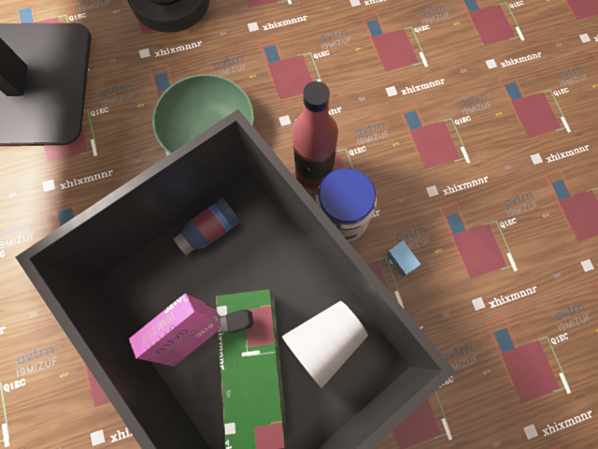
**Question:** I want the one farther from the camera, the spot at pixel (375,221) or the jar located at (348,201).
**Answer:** the spot at pixel (375,221)

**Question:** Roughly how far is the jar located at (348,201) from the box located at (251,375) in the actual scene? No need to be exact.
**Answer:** 10 inches

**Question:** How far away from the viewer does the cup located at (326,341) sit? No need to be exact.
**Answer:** 23 inches

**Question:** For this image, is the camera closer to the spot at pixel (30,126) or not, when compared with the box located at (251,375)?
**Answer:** no

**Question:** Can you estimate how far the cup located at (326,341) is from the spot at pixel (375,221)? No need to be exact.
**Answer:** 9 inches

